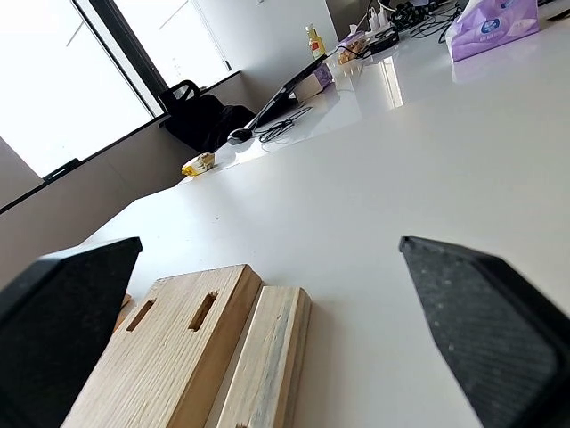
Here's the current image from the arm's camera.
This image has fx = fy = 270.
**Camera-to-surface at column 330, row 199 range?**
around 12.6 inches

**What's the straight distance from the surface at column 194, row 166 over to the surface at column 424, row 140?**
around 23.9 inches

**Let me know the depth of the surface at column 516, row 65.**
around 14.1 inches

